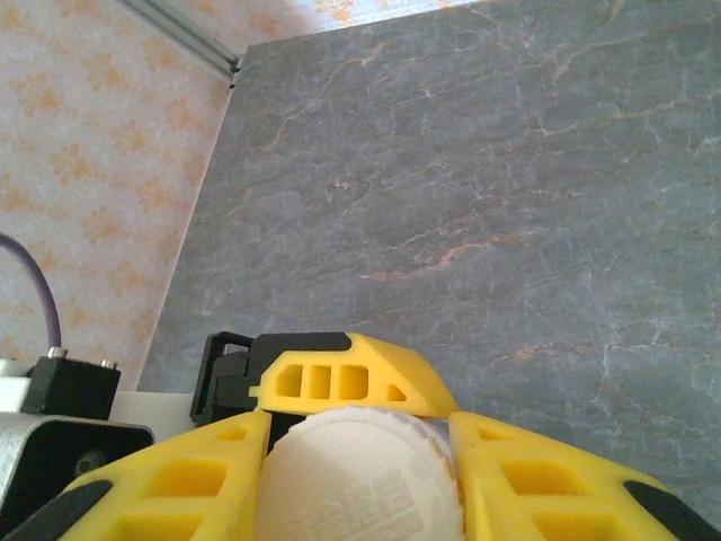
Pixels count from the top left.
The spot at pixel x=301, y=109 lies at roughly 59.8 cm from the camera.
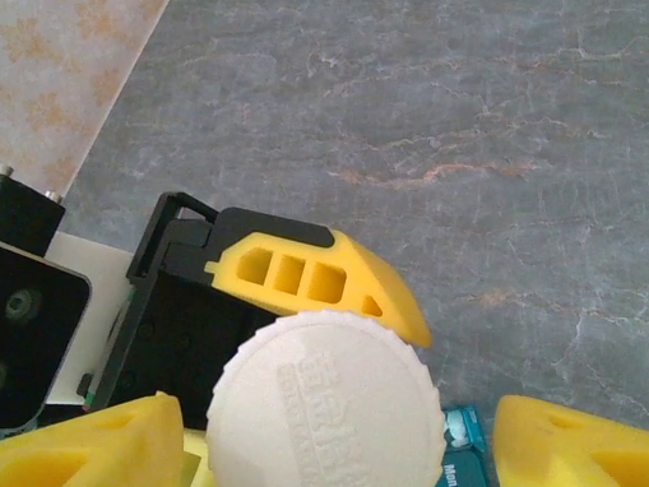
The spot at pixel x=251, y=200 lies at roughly 50.0 cm from the camera.
